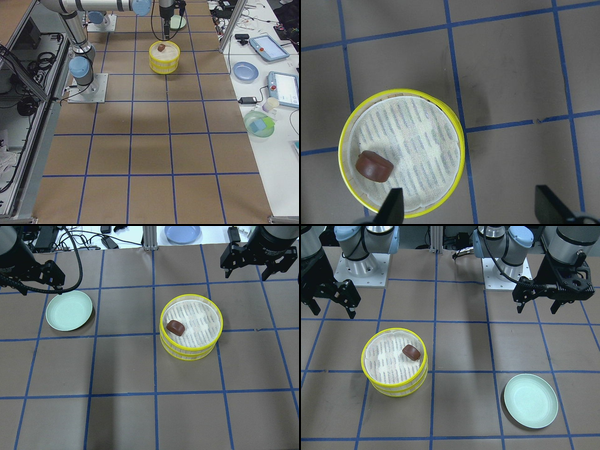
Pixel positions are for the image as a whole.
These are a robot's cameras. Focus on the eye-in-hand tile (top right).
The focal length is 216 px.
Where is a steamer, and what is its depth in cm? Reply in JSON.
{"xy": [418, 135], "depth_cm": 40.1}
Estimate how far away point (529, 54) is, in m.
0.477
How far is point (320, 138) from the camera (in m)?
0.496
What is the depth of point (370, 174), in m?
0.368
